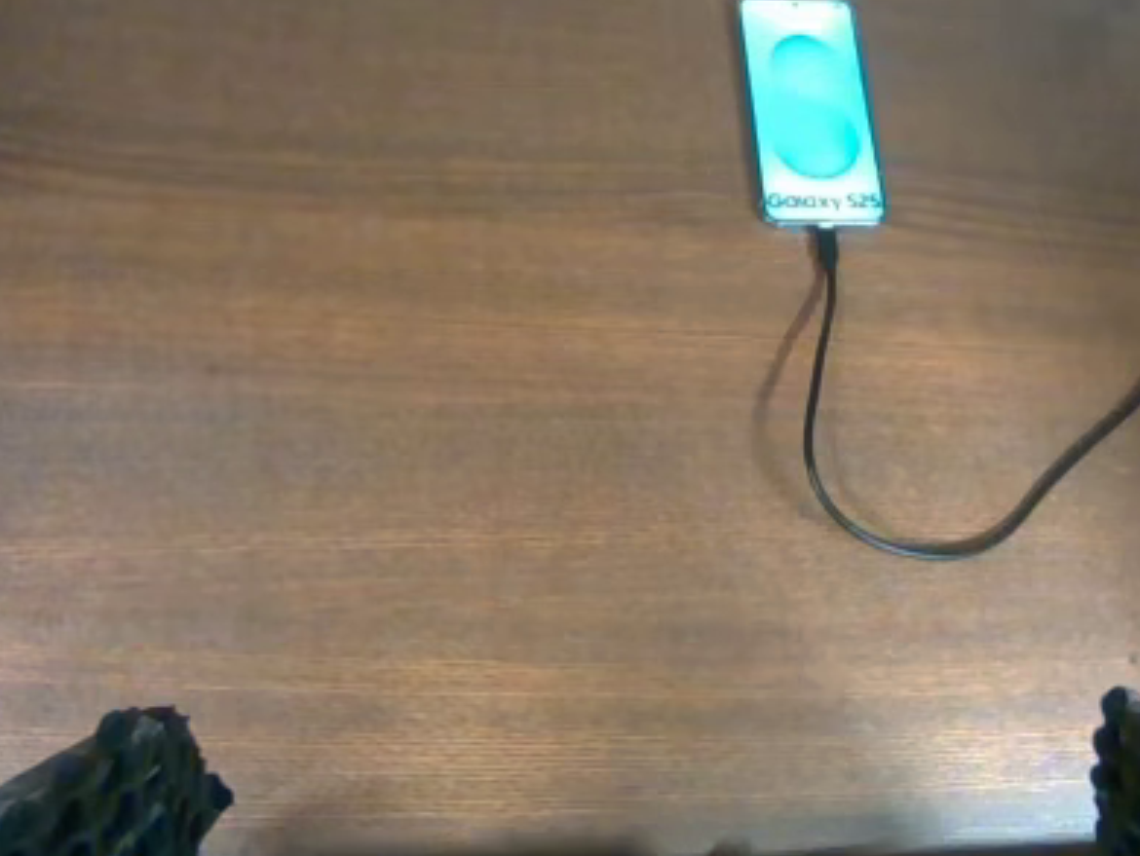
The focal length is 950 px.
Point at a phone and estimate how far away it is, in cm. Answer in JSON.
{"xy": [811, 115], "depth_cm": 53.2}
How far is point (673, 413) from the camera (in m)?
0.474
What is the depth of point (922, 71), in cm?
56.2
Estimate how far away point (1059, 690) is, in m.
0.468
